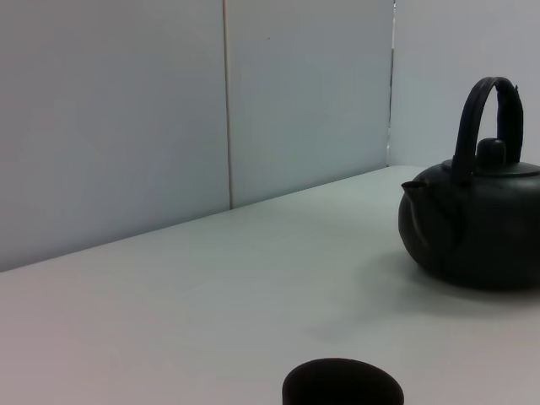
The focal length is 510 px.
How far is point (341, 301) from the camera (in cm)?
37.9
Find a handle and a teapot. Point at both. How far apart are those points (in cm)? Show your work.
Handle: pixel (510, 109), depth ≈ 41.6 cm
Teapot: pixel (469, 210), depth ≈ 36.5 cm
Difference in the image plane ≈ 9.7 cm
Depth difference = 41.6 − 36.5 = 5.1 cm
Total distance = √(difference in the image plane² + depth difference²) = √(9.7² + 5.1²) = 11.0 cm
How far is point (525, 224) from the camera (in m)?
0.36
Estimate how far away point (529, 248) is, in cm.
35.9
